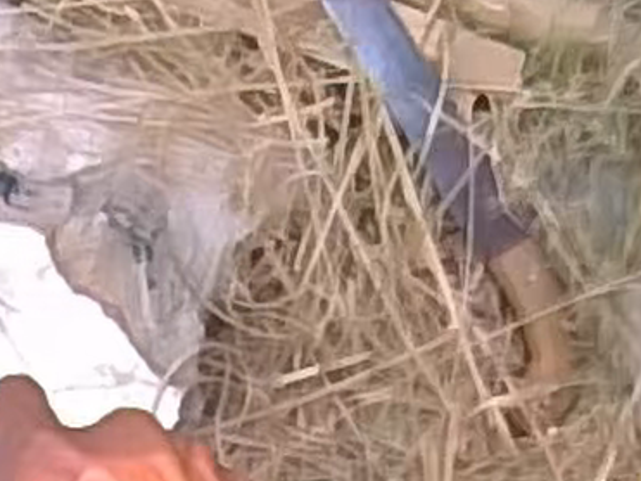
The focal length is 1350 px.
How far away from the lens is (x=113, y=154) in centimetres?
61.3

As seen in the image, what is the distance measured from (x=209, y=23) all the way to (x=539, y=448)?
0.847 ft

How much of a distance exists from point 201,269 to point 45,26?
143 millimetres

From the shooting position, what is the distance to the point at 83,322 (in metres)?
0.556

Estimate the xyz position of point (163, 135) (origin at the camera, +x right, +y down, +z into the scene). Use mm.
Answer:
(-70, -47, 612)

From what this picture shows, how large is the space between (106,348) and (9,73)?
161mm

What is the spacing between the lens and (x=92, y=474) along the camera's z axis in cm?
36.2

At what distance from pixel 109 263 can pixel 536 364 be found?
9.43 inches

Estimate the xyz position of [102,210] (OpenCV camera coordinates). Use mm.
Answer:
(-90, -12, 563)

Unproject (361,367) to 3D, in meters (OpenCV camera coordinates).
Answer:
(0.020, 0.060, 0.638)

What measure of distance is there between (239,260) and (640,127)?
0.208 meters

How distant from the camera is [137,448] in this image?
1.222 ft

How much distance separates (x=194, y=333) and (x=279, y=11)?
186mm

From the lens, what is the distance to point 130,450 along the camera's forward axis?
1.220 feet

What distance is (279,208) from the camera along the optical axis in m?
0.611

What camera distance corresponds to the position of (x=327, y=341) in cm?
63.1

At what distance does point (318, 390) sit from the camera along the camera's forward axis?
0.636 m

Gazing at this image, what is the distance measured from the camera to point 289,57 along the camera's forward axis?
0.665 meters
